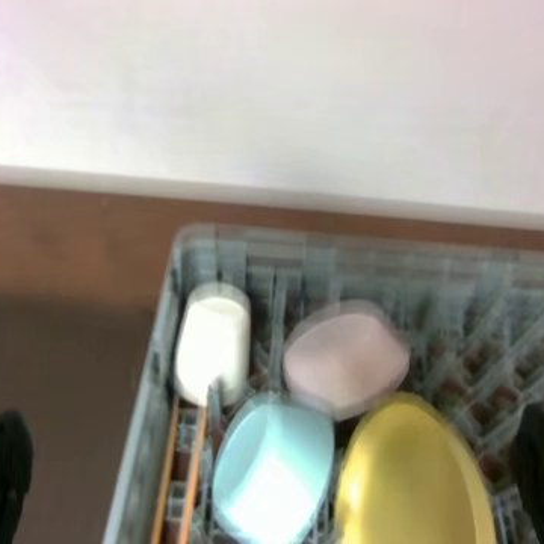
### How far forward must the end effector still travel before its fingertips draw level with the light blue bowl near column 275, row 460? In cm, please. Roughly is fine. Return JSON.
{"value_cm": 19}

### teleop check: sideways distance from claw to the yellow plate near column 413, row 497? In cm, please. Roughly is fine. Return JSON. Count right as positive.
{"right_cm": 11}

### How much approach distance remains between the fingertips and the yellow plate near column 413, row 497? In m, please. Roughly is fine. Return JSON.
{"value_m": 0.18}

